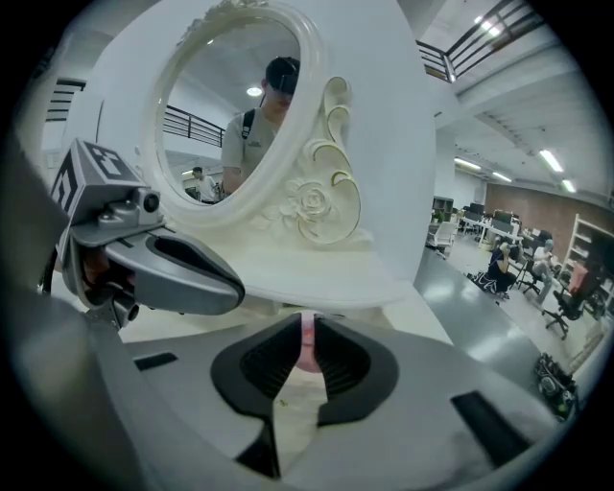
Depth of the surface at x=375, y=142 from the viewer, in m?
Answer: 0.221 metres.
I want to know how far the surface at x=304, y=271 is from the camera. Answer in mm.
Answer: 225 millimetres.
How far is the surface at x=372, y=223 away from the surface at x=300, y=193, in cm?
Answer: 15.4 centimetres.
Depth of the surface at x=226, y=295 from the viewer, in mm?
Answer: 92 millimetres.
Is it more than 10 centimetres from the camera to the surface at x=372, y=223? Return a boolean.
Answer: True
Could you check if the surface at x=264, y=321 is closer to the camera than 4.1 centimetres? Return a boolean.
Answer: False
